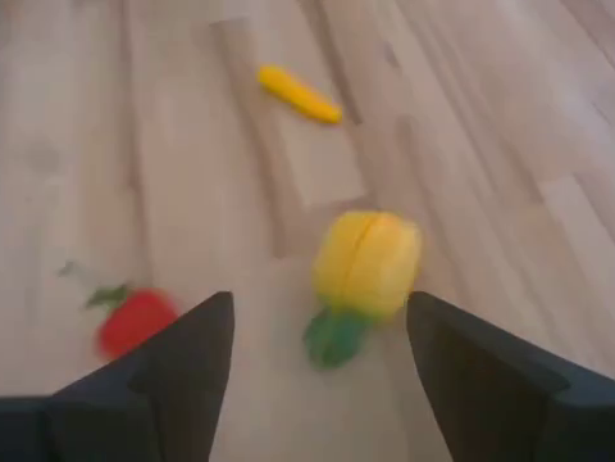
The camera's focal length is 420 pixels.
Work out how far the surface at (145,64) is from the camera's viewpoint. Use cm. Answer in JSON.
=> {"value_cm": 30.6}
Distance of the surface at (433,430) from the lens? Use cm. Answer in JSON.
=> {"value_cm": 19.9}
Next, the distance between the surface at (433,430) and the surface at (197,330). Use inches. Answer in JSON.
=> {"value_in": 6.4}
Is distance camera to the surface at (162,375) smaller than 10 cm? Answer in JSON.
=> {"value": true}
